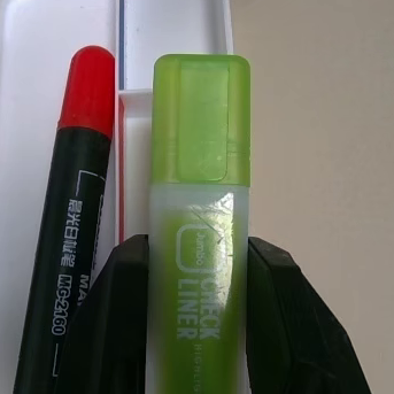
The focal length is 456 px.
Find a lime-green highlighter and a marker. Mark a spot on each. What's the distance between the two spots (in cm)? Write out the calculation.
Lime-green highlighter: at (197, 222), depth ≈ 10.8 cm
Marker: at (65, 291), depth ≈ 13.2 cm
Difference in the image plane ≈ 4.1 cm
Depth difference = 13.2 − 10.8 = 2.4 cm
Total distance = √(difference in the image plane² + depth difference²) = √(4.1² + 2.4²) = 4.8 cm
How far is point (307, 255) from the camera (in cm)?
14.5
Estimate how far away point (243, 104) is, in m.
0.115
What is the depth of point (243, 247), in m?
0.109
